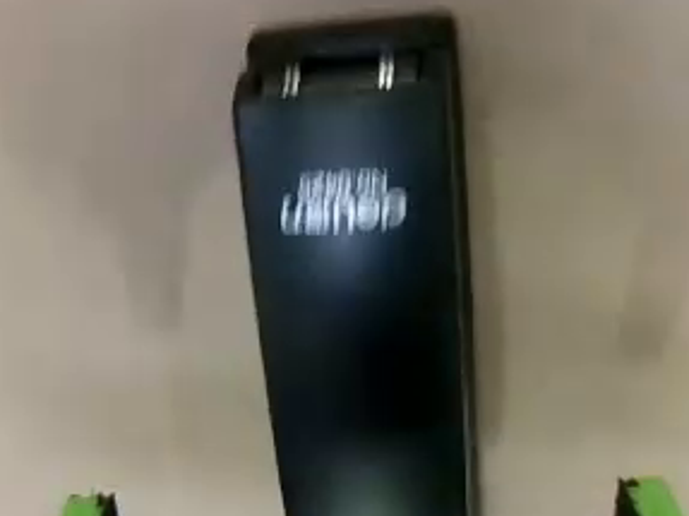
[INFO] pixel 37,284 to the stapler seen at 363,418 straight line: 7.8 cm
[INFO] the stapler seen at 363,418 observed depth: 12.0 cm
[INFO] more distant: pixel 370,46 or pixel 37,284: pixel 37,284
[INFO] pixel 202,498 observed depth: 18.7 cm
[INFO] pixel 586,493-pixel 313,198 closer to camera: pixel 313,198
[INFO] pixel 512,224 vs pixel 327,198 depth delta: 3.9 cm
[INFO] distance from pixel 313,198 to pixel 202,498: 10.1 cm
